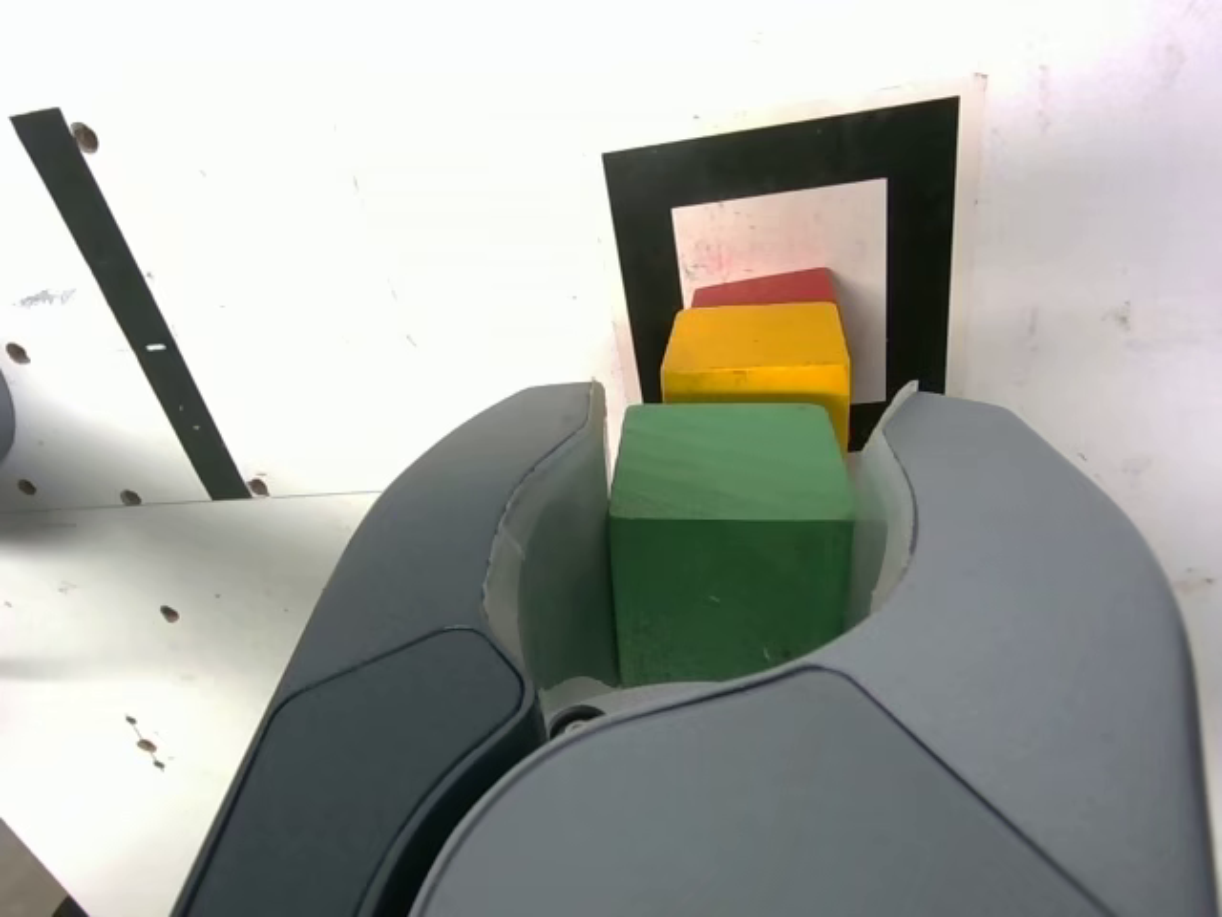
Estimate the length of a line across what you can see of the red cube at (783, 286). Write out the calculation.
True size: about 4.2 cm
Endpoints: (695, 289), (836, 285)
Size in the image = sqrt((836 - 695)^2 + (289 - 285)^2) = 141 px
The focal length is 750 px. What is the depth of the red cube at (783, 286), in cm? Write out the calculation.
Distance from the camera = focal length * true size / size in the image = 750 * 4.2 / 141 = 22.3 cm
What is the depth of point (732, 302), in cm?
22.4
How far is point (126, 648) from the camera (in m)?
0.374
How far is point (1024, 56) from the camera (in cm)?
18.9
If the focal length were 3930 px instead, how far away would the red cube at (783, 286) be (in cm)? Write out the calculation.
Distance from the camera = focal length * true size / size in the image = 3930 * 4.2 / 141 = 117.1 cm
